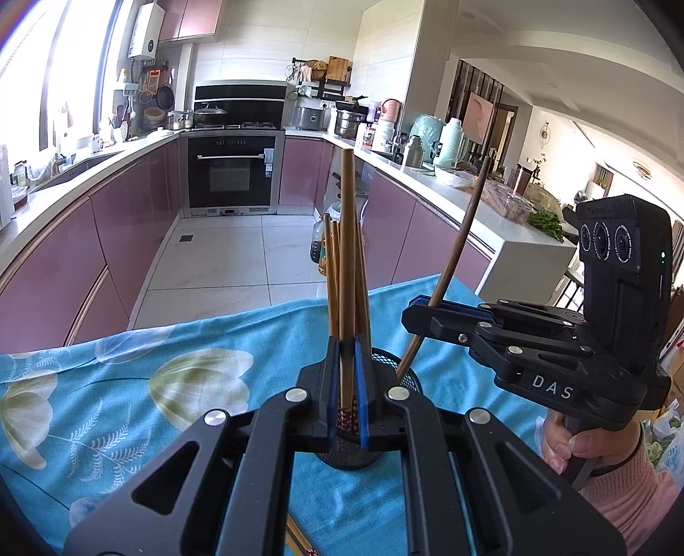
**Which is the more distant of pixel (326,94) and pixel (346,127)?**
Pixel (326,94).

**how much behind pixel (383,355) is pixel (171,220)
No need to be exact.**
156 cm.

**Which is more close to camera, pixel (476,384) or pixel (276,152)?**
Pixel (476,384).

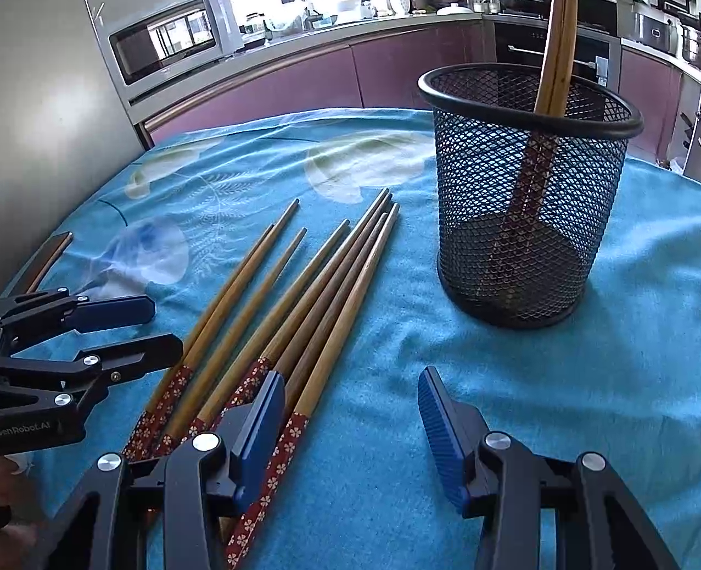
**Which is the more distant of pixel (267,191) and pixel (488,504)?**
Pixel (267,191).

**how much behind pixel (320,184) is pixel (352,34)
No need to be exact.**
64 cm.

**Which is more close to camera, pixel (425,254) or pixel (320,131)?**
Pixel (425,254).

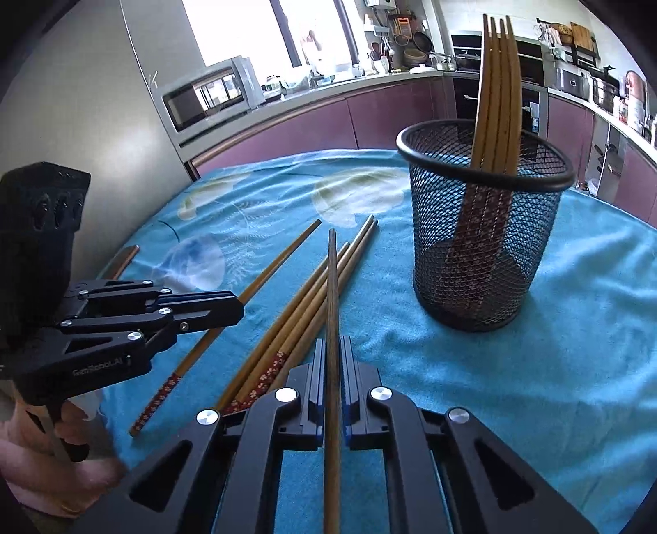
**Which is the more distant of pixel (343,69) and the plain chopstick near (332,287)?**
Pixel (343,69).

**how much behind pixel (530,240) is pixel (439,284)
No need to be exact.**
5 cm.

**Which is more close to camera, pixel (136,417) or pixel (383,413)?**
Pixel (383,413).

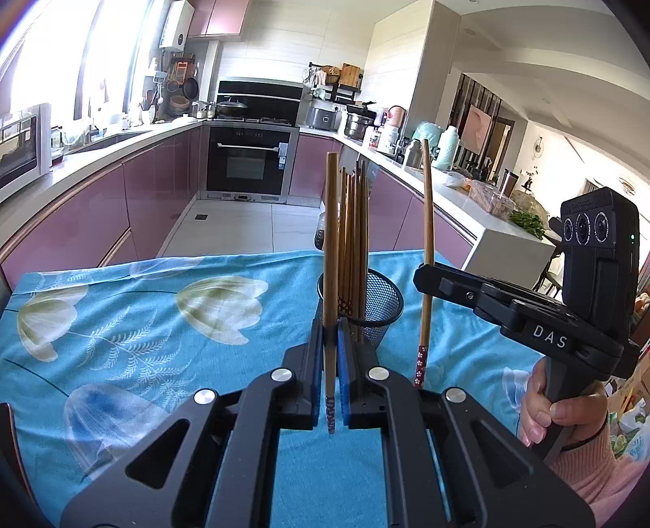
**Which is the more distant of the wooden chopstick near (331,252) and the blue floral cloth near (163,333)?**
The blue floral cloth.

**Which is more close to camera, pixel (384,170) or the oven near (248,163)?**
Pixel (384,170).

